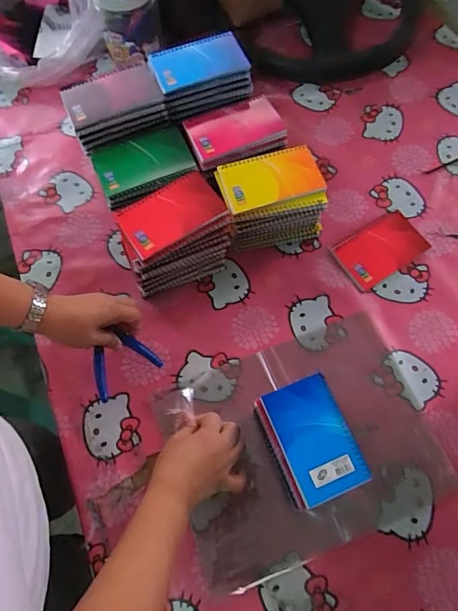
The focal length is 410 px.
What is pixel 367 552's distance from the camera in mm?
487

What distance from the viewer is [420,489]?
0.510m

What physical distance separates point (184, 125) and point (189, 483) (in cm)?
48.4

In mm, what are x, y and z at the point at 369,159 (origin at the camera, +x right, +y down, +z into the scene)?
(236, -247, 700)

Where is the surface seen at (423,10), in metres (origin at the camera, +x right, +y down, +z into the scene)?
(0.383, -0.581, 0.817)

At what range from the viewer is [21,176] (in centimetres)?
71.6

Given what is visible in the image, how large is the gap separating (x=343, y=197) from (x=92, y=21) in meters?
0.539

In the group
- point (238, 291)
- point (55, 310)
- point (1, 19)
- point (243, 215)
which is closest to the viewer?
point (55, 310)

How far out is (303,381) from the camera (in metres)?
0.505

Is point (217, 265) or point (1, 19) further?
point (1, 19)

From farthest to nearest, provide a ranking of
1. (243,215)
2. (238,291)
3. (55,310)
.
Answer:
(238,291)
(243,215)
(55,310)

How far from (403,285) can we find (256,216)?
24.3 centimetres

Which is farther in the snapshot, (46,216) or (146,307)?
(46,216)

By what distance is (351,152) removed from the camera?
2.324 ft

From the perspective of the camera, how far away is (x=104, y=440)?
1.796ft

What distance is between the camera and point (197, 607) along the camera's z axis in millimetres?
473

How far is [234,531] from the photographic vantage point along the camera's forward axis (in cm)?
49.7

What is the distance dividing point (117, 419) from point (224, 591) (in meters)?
0.240

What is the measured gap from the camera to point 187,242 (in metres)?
0.547

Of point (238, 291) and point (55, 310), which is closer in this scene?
point (55, 310)

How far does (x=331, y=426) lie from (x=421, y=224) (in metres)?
0.361

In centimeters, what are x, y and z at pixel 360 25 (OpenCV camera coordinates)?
(26.9, -57.1, 84.5)

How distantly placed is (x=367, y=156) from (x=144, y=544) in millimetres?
652
